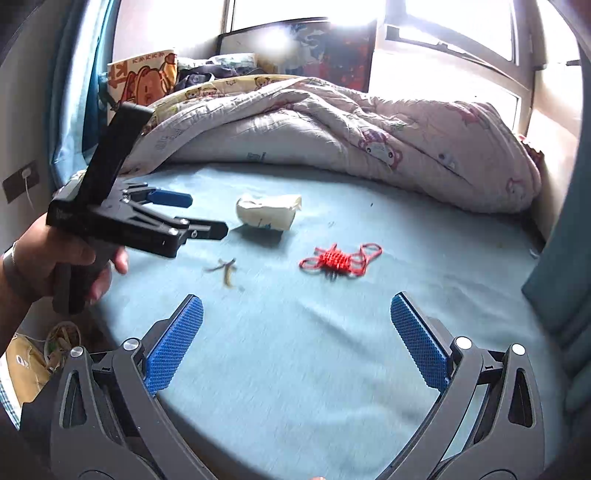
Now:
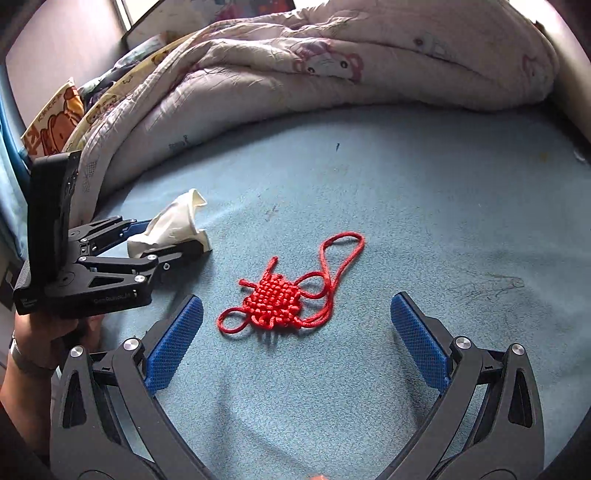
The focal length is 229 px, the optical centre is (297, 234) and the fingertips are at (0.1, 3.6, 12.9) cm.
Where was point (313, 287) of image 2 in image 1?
[357, 259]
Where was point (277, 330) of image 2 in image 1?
[337, 272]
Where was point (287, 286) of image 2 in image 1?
[344, 255]
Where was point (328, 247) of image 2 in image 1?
[364, 248]
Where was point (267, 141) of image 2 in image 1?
[325, 184]
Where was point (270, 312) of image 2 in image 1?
[336, 263]
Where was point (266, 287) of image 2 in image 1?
[333, 252]
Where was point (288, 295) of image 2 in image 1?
[345, 259]
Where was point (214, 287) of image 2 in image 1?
[295, 247]
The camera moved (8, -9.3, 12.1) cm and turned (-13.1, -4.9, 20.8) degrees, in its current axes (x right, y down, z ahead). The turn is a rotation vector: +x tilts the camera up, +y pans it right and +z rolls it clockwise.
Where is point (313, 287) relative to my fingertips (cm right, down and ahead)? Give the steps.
In image 1: (357, 259)
Lens distortion: small
With the camera's turn undone = (357, 259) rotated by (13.1, 4.9, -20.8) degrees = (375, 180)
Parallax in y = 180 - 287 = -107 px
Pixels from centre = 180 - 234 = -54 px
Depth = (focal length * move down - pixels from centre * move ahead) / parallax = (229 * (-9.3) - (-54) * 12.1) / (-107) = (-2129.7 - (-653.4)) / (-107) = -1476.3 / (-107) = 13.8 cm
Right of the camera = (x - centre x) * depth / focal length = (313 - 297) * 13.8 / 229 = 1.0 cm
Down from the camera = (y - centre y) * depth / focal length = (287 - 234) * 13.8 / 229 = 3.2 cm
From the fingertips = (right, down, depth) - fingertips = (1.0, 3.2, 13.8) - (0.1, 3.6, 12.9) = (0.9, -0.4, 0.9) cm
Would the fingertips close on that exact spot? maybe
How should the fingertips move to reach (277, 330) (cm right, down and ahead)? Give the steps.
In image 1: (337, 272)
Lens distortion: small
With the camera's turn undone = (337, 272) rotated by (13.1, 4.9, -20.8) degrees = (359, 200)
Parallax in y = 200 - 330 = -130 px
Pixels from centre = 200 - 234 = -34 px
Depth = (focal length * move down - pixels from centre * move ahead) / parallax = (229 * (-9.3) - (-34) * 12.1) / (-130) = (-2129.7 - (-411.4)) / (-130) = -1718.3 / (-130) = 13.2 cm
Right of the camera: about -1.3 cm
Down from the camera: about 6.0 cm
From the fingertips = (right, down, depth) - fingertips = (-1.3, 6.0, 13.2) - (0.1, 3.6, 12.9) = (-1.4, 2.4, 0.3) cm
Would the fingertips close on that exact spot? no
